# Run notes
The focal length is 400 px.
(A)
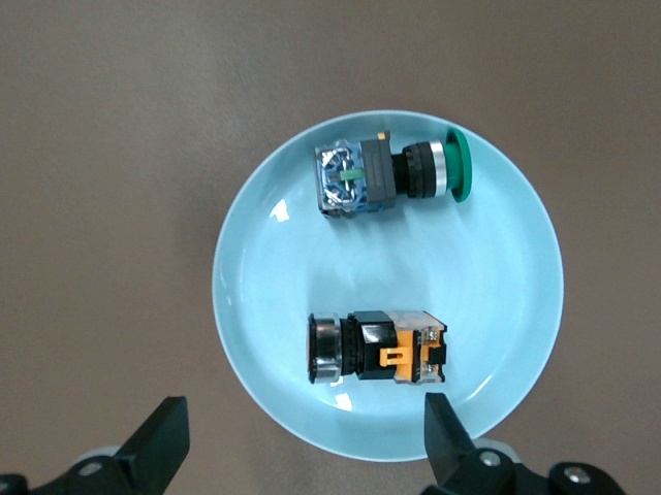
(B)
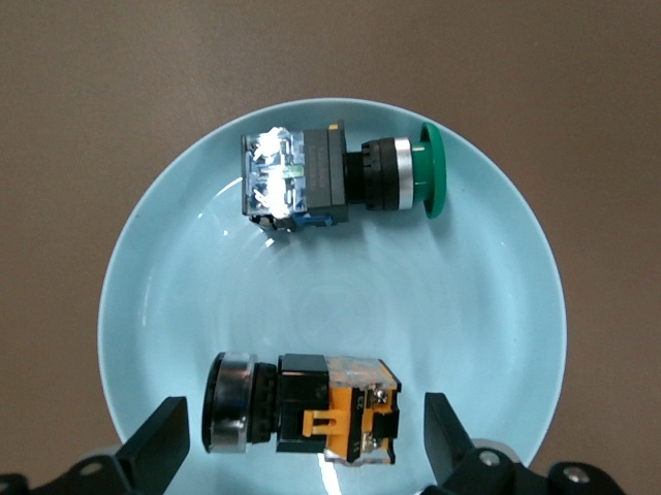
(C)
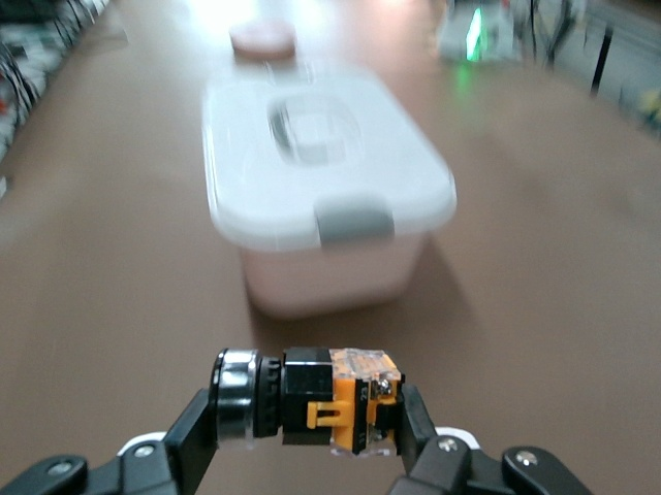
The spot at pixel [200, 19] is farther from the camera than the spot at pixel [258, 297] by 88.6 cm.
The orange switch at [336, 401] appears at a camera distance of 13.5 cm.
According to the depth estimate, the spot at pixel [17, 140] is 71.0 cm from the camera.
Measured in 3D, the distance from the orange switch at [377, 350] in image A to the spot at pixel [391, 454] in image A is 6.2 cm.
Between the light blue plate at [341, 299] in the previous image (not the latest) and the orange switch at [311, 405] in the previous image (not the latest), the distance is 5.0 cm.
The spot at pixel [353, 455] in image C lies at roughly 13.8 cm from the camera.
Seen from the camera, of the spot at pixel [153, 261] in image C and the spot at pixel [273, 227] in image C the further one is the spot at pixel [153, 261] in image C.
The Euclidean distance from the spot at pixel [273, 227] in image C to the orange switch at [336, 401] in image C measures 23.1 cm.
